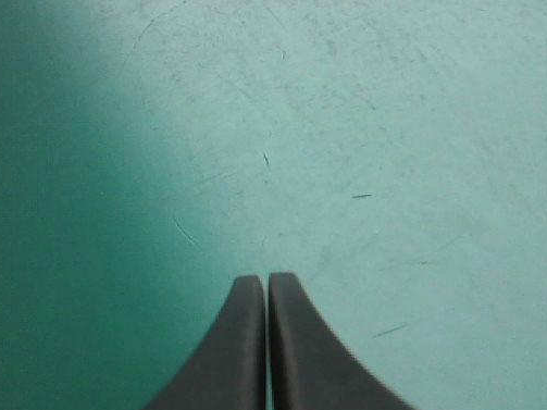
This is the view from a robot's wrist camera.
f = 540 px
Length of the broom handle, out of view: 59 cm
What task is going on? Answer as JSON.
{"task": "unclear", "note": "the gripper is over a bare surface with nothing visible to handle"}
State how much farther from the camera pixel (244, 62) is than pixel (120, 364). Measure in centimeters.
approximately 6.6cm
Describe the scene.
A worn teal-green surface fills the view, darker on the left and paler on the right, with scattered scuffs and short dark marks. Two dark gripper fingers reach in from the bottom edge, close together. No loose objects are visible on the surface.
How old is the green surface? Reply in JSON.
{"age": null, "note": "can't tell from the photo"}
Roughly how far is pixel (301, 353) from pixel (444, 85) in the actual scene? Measure in centimeters.
approximately 23.3cm
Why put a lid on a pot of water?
A lid traps heat, so the water boils sooner.
Let me check the distance from pixel (244, 62) to the point near (372, 91). Measure in centimeters.
approximately 7.5cm
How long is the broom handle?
59 cm
Depth to the point near (372, 91), please. Measure in centimeters.
approximately 28.6cm
